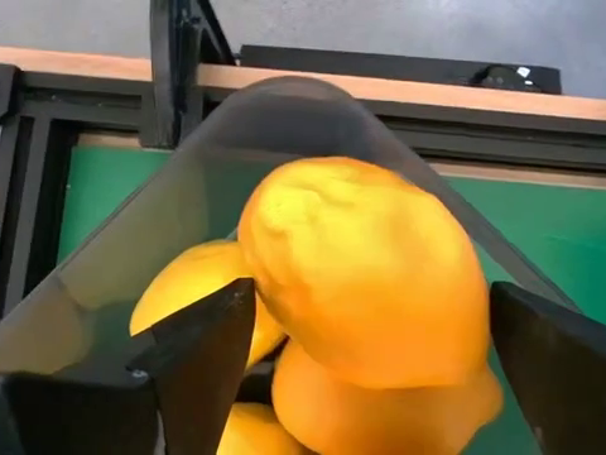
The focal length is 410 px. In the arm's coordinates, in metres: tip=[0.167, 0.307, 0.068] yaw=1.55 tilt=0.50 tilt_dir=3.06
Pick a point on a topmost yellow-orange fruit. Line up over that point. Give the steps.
Topmost yellow-orange fruit: pixel (361, 273)
Where the gripper would land: (365, 302)
Error right in the picture ≈ -0.003 m
Error up in the picture ≈ 0.007 m
Picture right, in the arm's axes = (cos(yaw), sin(yaw)) = (cos(1.55), sin(1.55)) = (0.021, 1.000)
Picture up, in the arm's axes = (-sin(yaw), cos(yaw)) = (-1.000, 0.021)
Move = error right · picture right + error up · picture up = -0.003 · (0.021, 1.000) + 0.007 · (-1.000, 0.021) = (-0.007, -0.003) m
Target = tip + move = (0.167, 0.307) + (-0.007, -0.003) = (0.160, 0.304) m
Distance to move = √((-0.007)² + (-0.003)²) = 0.008 m
Lined up before the move (within 0.02 m)? 0.008 < 0.02, so yes
